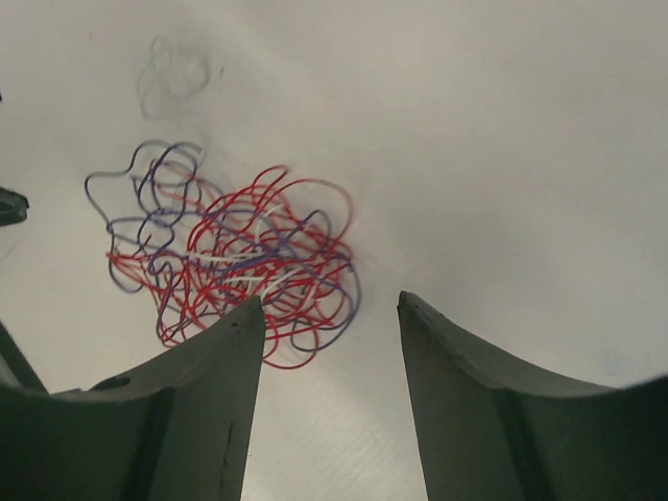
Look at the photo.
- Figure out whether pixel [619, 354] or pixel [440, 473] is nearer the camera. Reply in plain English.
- Between pixel [440, 473] and pixel [619, 354], the one that comes first in depth is pixel [440, 473].
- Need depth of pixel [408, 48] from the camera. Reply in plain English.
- Pixel [408, 48] appears at a camera distance of 26.7 cm.
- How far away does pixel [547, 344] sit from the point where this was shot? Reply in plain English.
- The picture puts pixel [547, 344] at a depth of 23.3 cm.
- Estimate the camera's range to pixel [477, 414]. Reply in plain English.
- Relative to the camera, pixel [477, 414] sits at a depth of 7.1 cm.
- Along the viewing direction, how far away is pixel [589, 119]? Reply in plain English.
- The range from the camera to pixel [589, 119] is 23.7 cm.
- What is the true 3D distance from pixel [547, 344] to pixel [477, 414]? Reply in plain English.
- Going straight from pixel [547, 344] to pixel [477, 414] covers 19.1 cm.
